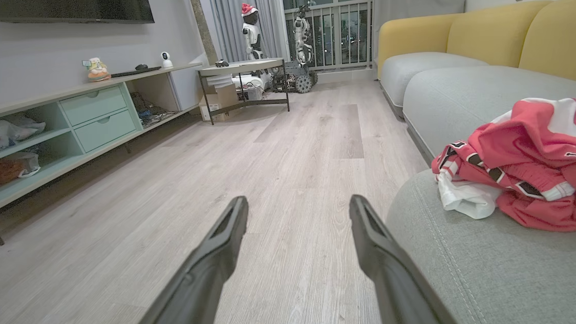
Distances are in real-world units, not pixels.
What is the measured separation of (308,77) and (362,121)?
5.483 feet

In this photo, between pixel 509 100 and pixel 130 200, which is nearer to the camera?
pixel 509 100

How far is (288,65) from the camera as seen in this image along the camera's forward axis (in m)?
3.28

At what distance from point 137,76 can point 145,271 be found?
1.51 meters

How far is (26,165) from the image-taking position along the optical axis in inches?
50.13

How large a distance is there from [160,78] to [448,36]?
2669 millimetres

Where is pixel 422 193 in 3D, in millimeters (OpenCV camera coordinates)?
(236, 56, 441)

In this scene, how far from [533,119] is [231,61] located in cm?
381.3

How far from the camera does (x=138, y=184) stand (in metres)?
1.44

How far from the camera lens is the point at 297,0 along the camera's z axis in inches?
145.50

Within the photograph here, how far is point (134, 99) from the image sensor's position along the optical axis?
2.18 metres

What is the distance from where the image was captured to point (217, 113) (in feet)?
7.65

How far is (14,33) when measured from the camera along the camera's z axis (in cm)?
151.5

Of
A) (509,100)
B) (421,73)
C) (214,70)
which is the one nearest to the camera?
(509,100)

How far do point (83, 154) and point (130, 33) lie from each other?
4.727 ft

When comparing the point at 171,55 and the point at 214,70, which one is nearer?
the point at 214,70

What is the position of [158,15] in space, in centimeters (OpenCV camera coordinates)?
(-132.4, -150.7, 264.6)

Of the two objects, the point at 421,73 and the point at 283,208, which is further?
the point at 421,73

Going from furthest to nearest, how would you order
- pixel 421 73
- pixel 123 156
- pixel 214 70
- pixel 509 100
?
pixel 214 70
pixel 123 156
pixel 421 73
pixel 509 100

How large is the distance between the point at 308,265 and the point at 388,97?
1.83m

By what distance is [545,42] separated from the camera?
1.18 m

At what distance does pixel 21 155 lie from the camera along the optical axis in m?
1.27

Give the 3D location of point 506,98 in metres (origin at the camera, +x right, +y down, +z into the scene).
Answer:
(0.689, -0.202, 0.772)
